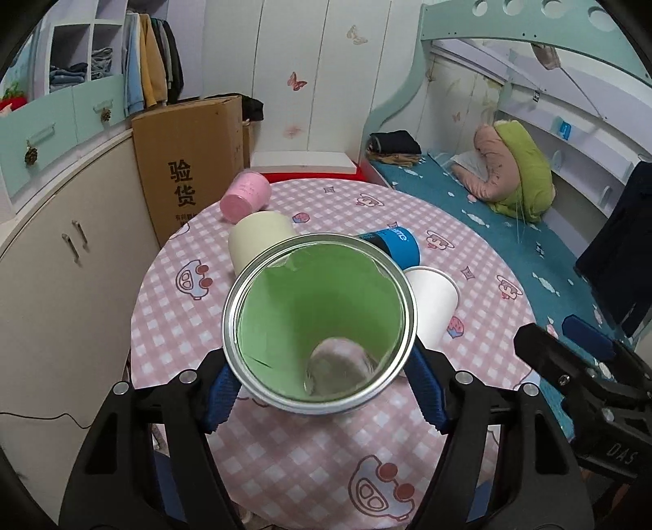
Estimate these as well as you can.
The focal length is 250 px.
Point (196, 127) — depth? 737 millimetres
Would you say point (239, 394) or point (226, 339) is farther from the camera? Point (239, 394)
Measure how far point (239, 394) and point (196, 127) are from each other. 921 millimetres
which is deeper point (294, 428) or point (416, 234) Point (416, 234)
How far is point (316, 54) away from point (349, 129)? 569 millimetres
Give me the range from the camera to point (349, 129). 1504 millimetres
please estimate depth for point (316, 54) 1121 millimetres
